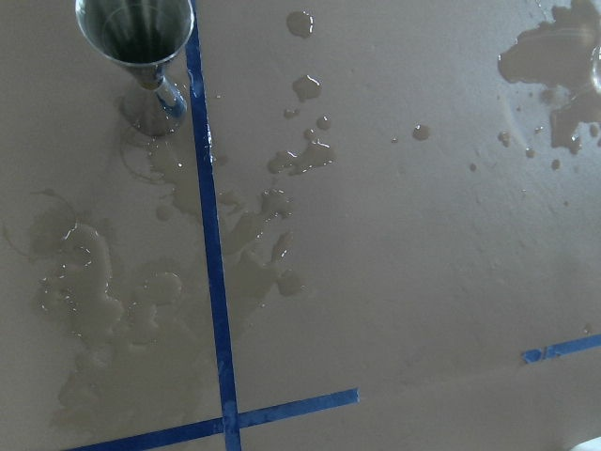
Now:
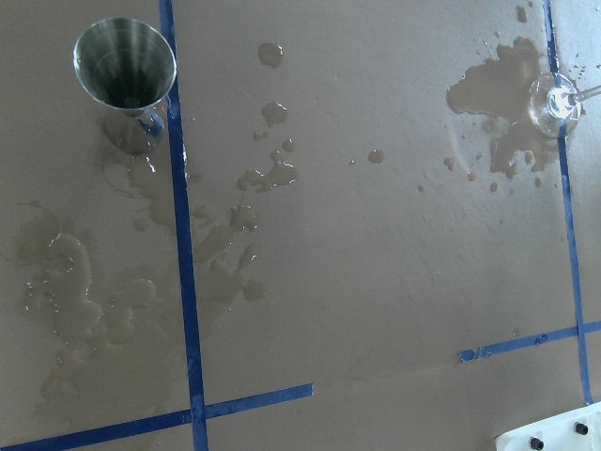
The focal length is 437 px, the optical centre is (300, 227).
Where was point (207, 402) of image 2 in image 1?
[240, 410]
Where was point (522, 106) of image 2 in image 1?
[584, 74]
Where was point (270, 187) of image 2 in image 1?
[304, 169]
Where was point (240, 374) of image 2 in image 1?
[277, 378]
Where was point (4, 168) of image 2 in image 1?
[16, 154]
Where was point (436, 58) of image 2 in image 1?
[484, 23]
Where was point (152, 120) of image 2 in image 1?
[174, 100]
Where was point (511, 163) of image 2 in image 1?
[574, 138]
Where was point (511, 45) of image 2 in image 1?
[568, 6]
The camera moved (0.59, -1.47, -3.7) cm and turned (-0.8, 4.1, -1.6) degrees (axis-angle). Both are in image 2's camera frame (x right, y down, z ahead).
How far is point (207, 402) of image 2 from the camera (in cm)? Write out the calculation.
Match in image 1: (240, 410)
Lens distortion: small
Without the rotation = (240, 410) rotated by (0.8, -4.1, 1.6) degrees = (203, 403)
Parallax in x = 203 − 207 = -4 px, too small to triangulate
Depth by eye ≈ 33.2 cm
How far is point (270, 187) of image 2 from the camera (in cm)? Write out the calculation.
Match in image 1: (304, 169)
Lens distortion: small
Without the rotation = (304, 169) rotated by (0.8, -4.1, 1.6) degrees = (274, 162)
Parallax in y = 162 − 187 = -25 px
Pixels from centre = 162 − 227 = -65 px
Depth = (focal length × move down − pixels from centre × move ahead) ÷ parallax = (437 × (-1.47) − (-65) × (-3.7)) ÷ (-25) = (-642.39 − 240.5) ÷ (-25) = -882.89 ÷ (-25) = 35.3 cm
